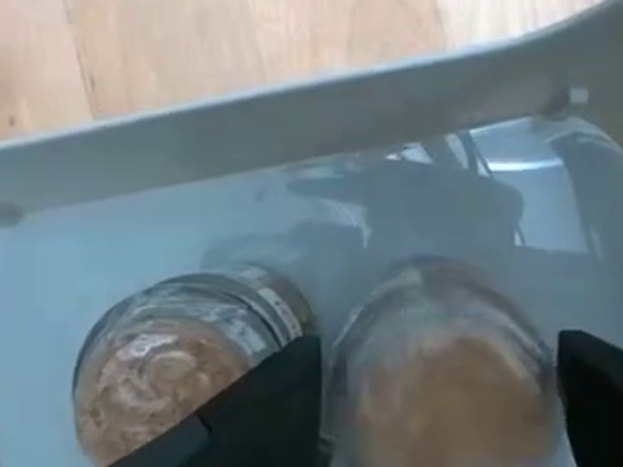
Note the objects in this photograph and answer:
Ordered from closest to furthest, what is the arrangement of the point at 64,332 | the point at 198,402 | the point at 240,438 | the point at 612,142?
the point at 240,438
the point at 198,402
the point at 612,142
the point at 64,332

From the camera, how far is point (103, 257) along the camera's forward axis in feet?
0.540

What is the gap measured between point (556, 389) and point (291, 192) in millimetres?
83

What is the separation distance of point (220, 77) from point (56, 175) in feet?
0.159

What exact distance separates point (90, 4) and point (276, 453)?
5.38 inches

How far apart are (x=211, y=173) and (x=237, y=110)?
4.8cm

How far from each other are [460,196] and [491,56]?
2.20 inches

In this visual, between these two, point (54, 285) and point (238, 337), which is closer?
point (238, 337)

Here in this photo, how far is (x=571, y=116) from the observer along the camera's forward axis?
0.146 meters

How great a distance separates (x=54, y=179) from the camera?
0.143 metres

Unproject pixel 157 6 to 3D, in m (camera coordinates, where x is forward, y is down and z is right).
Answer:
(0.164, -0.059, -0.040)

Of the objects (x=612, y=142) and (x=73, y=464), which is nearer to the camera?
(x=612, y=142)

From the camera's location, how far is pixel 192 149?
0.437ft

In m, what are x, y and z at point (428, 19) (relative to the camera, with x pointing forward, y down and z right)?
(0.154, -0.055, 0.030)

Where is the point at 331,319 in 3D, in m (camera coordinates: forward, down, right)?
(0.156, 0.022, 0.006)

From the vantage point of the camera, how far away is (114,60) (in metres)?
0.166

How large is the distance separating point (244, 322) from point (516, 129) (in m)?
0.085

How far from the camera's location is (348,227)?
0.155 meters

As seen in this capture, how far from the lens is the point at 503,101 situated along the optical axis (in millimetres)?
132

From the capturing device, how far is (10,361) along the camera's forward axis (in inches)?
6.64

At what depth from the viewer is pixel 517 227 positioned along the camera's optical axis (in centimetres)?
14.9

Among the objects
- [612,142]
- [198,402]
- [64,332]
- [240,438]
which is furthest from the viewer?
[64,332]
